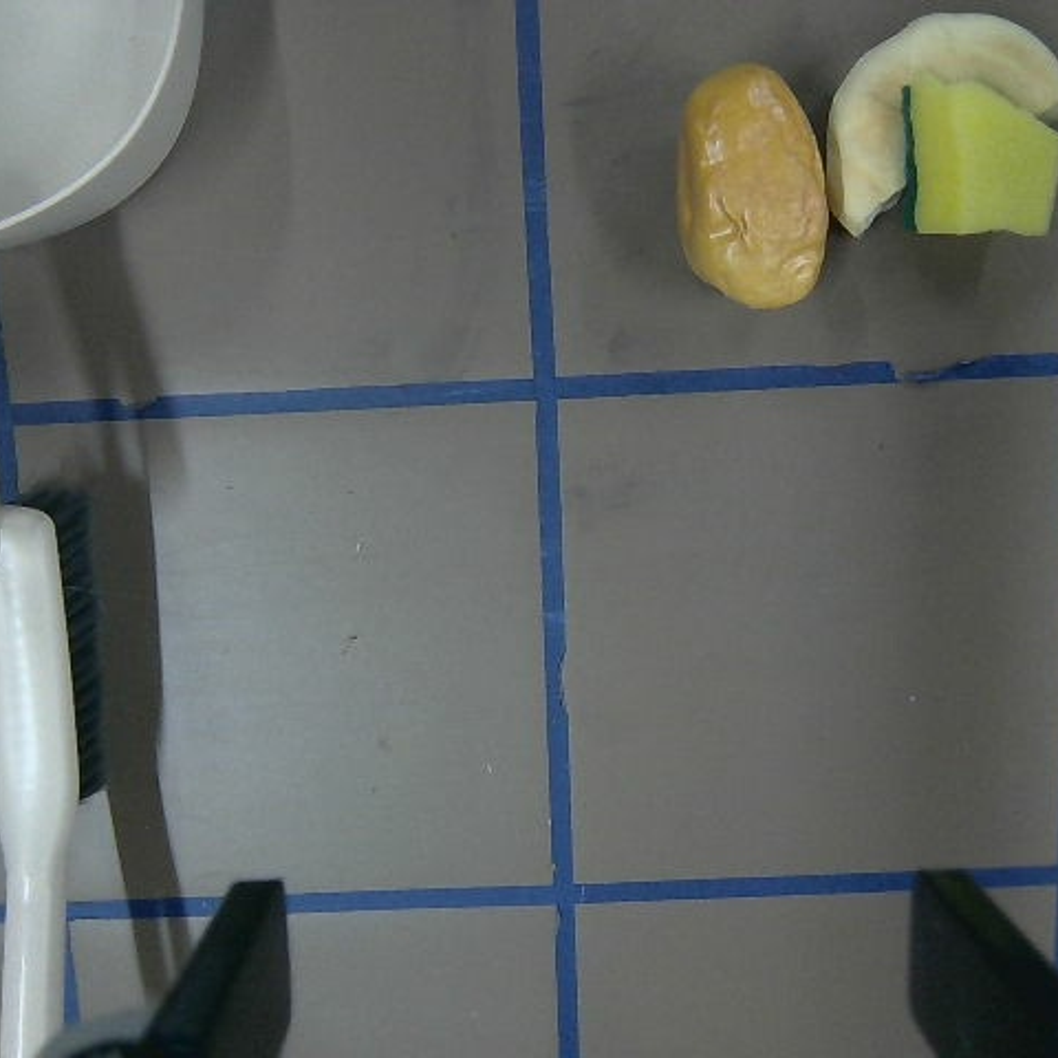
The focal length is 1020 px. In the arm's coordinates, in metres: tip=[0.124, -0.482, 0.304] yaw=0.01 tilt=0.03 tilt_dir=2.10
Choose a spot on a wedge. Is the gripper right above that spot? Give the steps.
Wedge: pixel (984, 157)
Going straight down, the gripper lands at: (562, 607)
Offset right in the picture ≈ 0.163 m
Offset up in the picture ≈ 0.178 m
Picture right, in the arm's axes = (cos(yaw), sin(yaw)) = (cos(0.01), sin(0.01)) = (1.000, 0.010)
Picture up, in the arm's axes = (-sin(yaw), cos(yaw)) = (-0.010, 1.000)
Move = offset right × picture right + offset up × picture up = 0.163 × (1.000, 0.010) + 0.178 × (-0.010, 1.000) = (0.161, 0.180) m
New position = tip + move = (0.124, -0.482) + (0.161, 0.180) = (0.285, -0.302) m
Length of the move = √(0.161² + 0.180²) = 0.241 m
Lined up (within 0.02 m)? 0.241 ≥ 0.02, so no
